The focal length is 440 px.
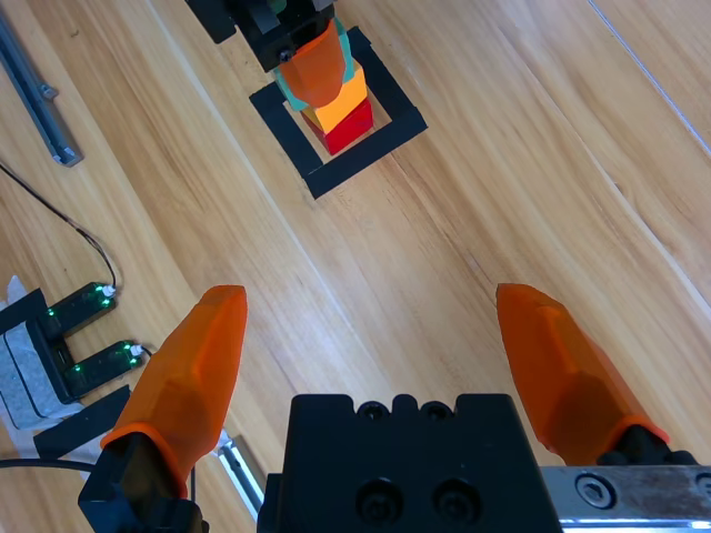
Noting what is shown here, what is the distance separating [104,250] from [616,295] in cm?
39.1

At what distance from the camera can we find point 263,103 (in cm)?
34.5

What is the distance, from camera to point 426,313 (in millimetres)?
319

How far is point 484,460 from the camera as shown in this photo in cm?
7.1

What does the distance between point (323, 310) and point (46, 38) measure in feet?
1.102

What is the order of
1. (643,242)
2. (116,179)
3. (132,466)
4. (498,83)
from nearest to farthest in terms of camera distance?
(132,466) < (643,242) < (498,83) < (116,179)

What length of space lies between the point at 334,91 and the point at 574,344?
0.177 meters

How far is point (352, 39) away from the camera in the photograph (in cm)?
34.3

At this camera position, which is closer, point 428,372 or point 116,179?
point 428,372

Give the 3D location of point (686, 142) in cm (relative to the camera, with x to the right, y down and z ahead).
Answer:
(23.8, -9.6, 31.0)

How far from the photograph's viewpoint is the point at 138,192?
13.76 inches

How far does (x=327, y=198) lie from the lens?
33.4 cm

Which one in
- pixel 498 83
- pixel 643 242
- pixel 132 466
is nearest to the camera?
pixel 132 466

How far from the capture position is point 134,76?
359mm

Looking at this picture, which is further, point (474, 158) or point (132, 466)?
point (474, 158)

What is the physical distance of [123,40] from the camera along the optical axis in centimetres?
36.2

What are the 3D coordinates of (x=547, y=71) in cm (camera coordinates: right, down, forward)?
(14.5, -15.4, 32.5)

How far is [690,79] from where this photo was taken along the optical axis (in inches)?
12.35

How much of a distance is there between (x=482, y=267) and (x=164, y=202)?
252 millimetres

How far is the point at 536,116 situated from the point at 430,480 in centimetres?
32.2

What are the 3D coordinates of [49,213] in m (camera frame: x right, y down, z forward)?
(-0.252, -0.051, 0.355)

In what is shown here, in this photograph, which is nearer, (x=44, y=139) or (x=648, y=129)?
(x=648, y=129)

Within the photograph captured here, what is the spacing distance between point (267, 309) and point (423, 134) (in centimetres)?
17.8
